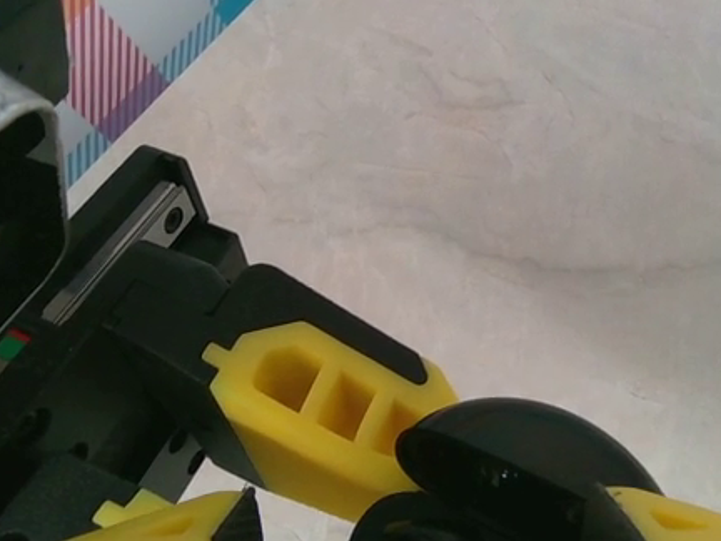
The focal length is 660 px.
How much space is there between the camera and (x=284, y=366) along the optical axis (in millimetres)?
117

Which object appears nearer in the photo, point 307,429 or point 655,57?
point 307,429

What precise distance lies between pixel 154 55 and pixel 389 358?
0.646m

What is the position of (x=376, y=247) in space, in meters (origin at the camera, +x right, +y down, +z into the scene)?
(0.012, -0.015, 0.454)

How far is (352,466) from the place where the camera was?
0.111 meters

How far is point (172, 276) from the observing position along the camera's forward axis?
12.0cm

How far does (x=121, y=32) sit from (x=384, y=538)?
0.655 meters

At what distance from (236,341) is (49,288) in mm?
35

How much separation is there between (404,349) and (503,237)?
31.0 centimetres

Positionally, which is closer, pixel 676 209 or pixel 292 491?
pixel 292 491

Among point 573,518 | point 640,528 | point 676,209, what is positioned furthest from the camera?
point 676,209

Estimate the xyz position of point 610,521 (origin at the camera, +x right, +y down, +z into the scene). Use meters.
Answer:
(0.031, 0.031, 0.079)

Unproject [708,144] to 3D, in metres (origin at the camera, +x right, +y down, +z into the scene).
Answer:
(0.216, -0.078, 0.390)

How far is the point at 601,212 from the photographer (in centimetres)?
39.8

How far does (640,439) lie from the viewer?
0.329 m

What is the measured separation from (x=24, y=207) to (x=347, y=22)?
0.541m

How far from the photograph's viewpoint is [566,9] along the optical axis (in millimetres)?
489

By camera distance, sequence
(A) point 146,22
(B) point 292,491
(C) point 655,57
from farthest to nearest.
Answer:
1. (A) point 146,22
2. (C) point 655,57
3. (B) point 292,491

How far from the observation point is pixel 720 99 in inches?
15.82

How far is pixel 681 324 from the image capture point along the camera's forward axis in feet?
1.139

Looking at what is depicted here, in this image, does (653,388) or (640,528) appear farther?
(653,388)

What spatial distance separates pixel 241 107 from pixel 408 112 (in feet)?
0.536

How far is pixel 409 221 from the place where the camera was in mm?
454
